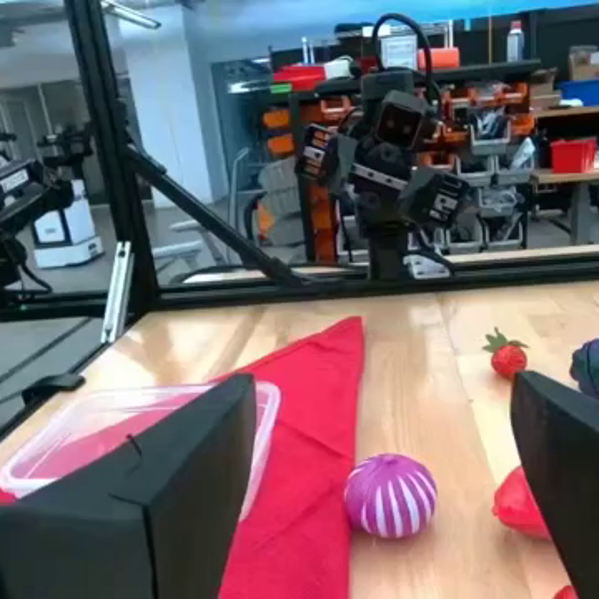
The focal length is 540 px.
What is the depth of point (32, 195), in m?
0.92
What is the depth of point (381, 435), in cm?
43.2
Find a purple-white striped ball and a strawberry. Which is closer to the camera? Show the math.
Purple-white striped ball: at (391, 491), depth ≈ 31.2 cm
Strawberry: at (506, 350), depth ≈ 49.2 cm
Comparison: 31.2 < 49.2
Closer: purple-white striped ball
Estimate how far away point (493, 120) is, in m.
2.27
